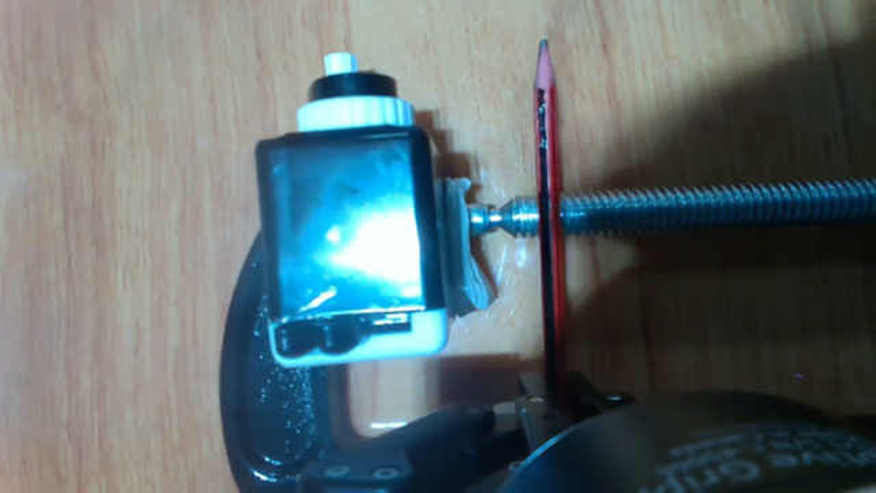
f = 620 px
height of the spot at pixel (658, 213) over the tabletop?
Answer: roughly 0.02m
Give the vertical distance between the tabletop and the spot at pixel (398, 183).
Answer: roughly 0.08m
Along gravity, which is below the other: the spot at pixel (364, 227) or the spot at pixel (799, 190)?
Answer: the spot at pixel (799, 190)
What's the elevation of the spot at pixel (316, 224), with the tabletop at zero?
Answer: roughly 0.08m
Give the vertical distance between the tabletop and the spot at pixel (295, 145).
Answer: roughly 0.08m
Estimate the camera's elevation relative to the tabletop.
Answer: roughly 0.23m
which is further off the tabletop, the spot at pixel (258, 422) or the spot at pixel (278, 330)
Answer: the spot at pixel (278, 330)
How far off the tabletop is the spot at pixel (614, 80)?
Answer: roughly 0.00m
